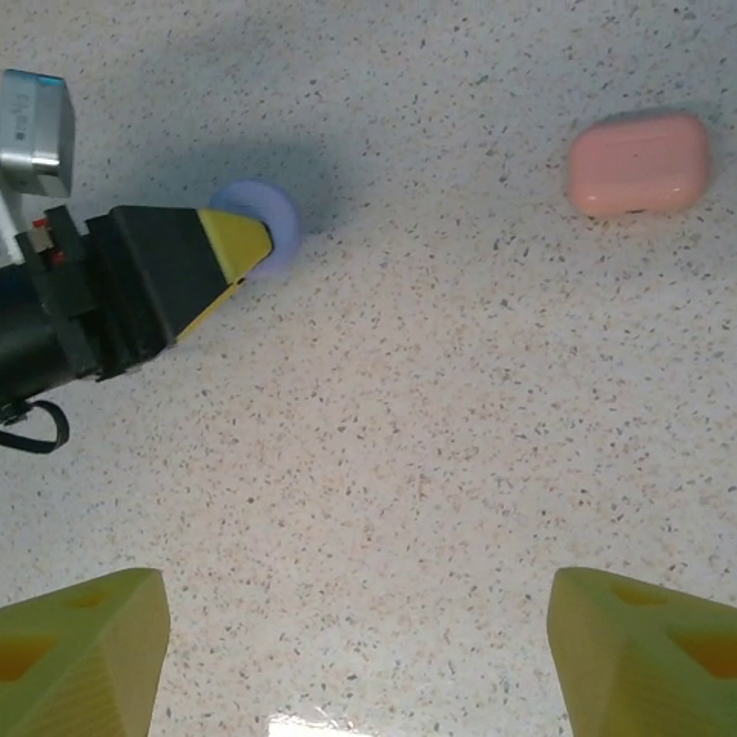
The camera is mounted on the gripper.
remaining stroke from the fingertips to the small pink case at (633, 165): 21.8 cm.
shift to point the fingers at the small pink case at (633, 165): 12.8 cm to the right / 3.8 cm up.
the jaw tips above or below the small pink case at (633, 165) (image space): Below.
